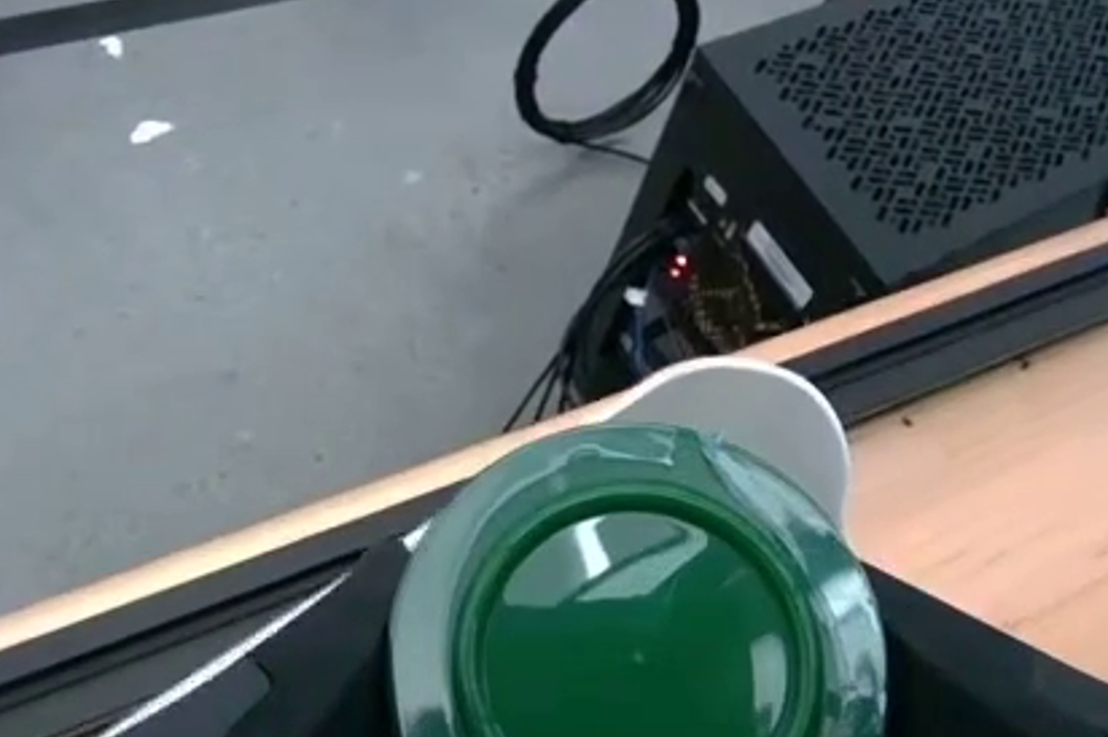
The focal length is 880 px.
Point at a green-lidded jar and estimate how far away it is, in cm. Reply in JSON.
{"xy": [636, 633], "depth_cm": 7.5}
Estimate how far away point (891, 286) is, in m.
0.61
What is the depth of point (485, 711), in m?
0.07
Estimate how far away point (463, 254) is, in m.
1.24
